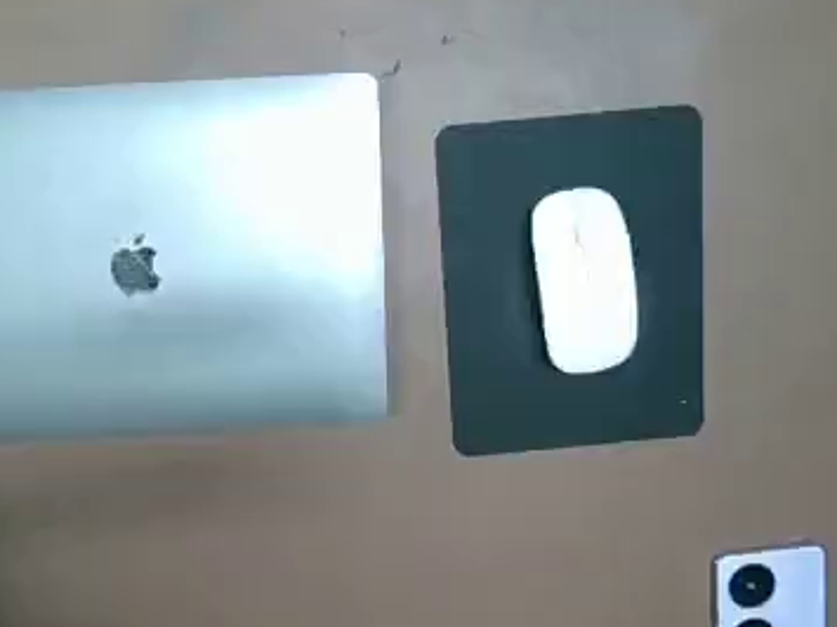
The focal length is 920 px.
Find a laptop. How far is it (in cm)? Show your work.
Location: (123, 260)
Edges: (121, 85), (137, 433)
Size in the image = √((137 - 121)² + (433 - 85)²) = 348 px
Actual size ≈ 21.2 cm
Distance = focal length · actual size / size in the image = 920 · 21.2 / 348 = 56.0 cm
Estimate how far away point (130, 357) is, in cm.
57.0
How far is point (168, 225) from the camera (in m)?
0.554
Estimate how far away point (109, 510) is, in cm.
59.6
